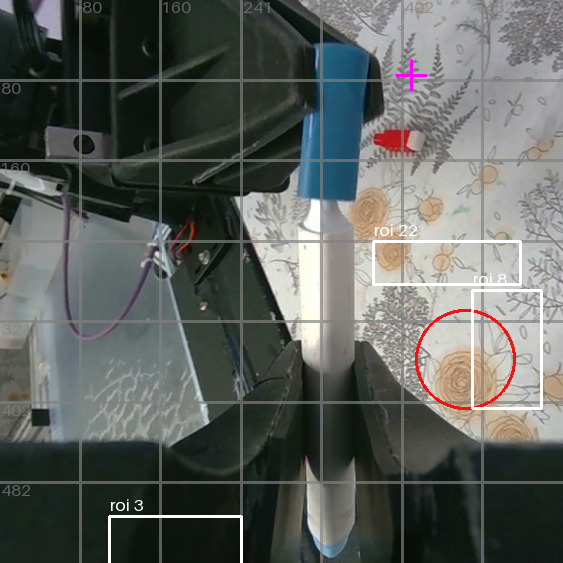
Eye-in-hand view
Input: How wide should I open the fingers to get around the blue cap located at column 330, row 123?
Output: Approx. 1.2 centimeters.
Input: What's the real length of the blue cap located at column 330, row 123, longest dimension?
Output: Approx. 3.0 centimeters.
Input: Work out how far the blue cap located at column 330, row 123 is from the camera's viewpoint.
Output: Approx. 10.1 centimeters.
